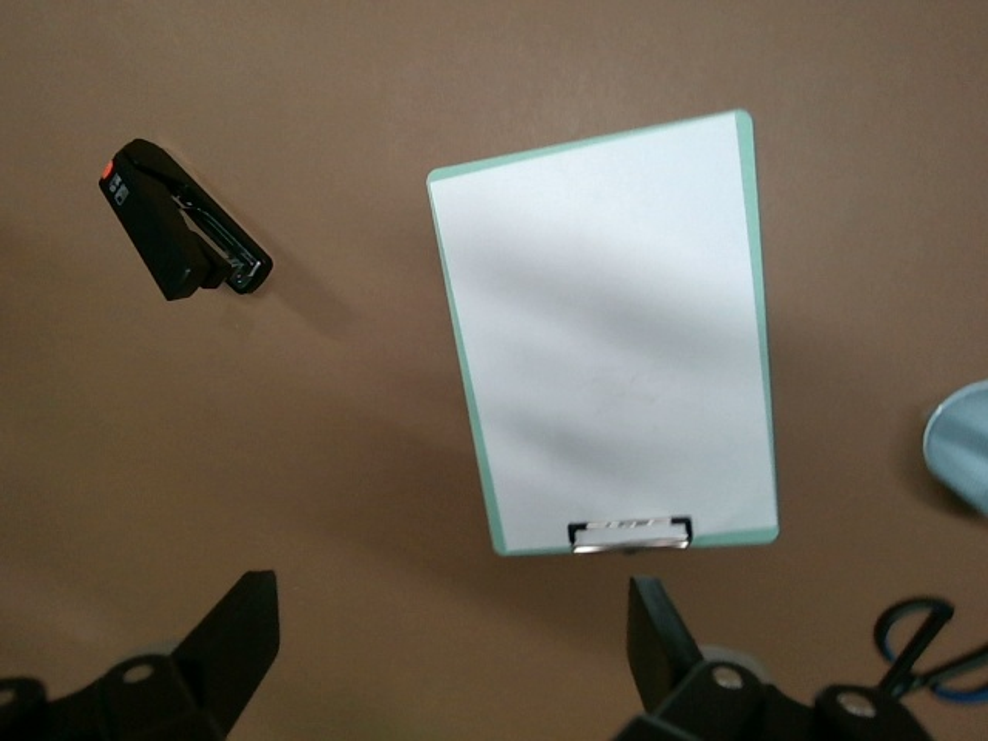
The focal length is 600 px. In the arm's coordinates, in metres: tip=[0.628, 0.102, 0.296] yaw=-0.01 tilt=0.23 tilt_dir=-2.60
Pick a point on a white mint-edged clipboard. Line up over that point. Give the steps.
White mint-edged clipboard: at (602, 258)
Spot straight below the gripper: (555, 361)
Gap right in the image ~ 0.033 m
Gap up in the image ~ 0.075 m
Image right, in the arm's axes = (cos(yaw), sin(yaw)) = (cos(-0.01), sin(-0.01)) = (1.000, -0.010)
Image up, in the arm's axes = (-sin(yaw), cos(yaw)) = (0.010, 1.000)
Move = gap right * image right + gap up * image up = 0.033 * (1.000, -0.010) + 0.075 * (0.010, 1.000) = (0.034, 0.075) m
Goal = tip + move = (0.628, 0.102) + (0.034, 0.075) = (0.662, 0.177) m
Distance to move = sqrt(0.034**2 + 0.075**2) = 0.082 m
Lined up before the move (within 0.02 m)? 0.082 >= 0.02, so no
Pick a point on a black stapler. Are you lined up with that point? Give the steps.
Black stapler: at (152, 193)
Spot straight below the gripper: (555, 361)
Gap right in the image ~ -0.281 m
Gap up in the image ~ 0.125 m
Image right, in the arm's axes = (cos(yaw), sin(yaw)) = (cos(-0.01), sin(-0.01)) = (1.000, -0.010)
Image up, in the arm's axes = (-sin(yaw), cos(yaw)) = (0.010, 1.000)
Move = gap right * image right + gap up * image up = -0.281 * (1.000, -0.010) + 0.125 * (0.010, 1.000) = (-0.280, 0.128) m
Goal = tip + move = (0.628, 0.102) + (-0.280, 0.128) = (0.348, 0.230) m
Distance to move = sqrt((-0.280)**2 + 0.128**2) = 0.308 m
Lined up (within 0.02 m)? 0.308 >= 0.02, so no
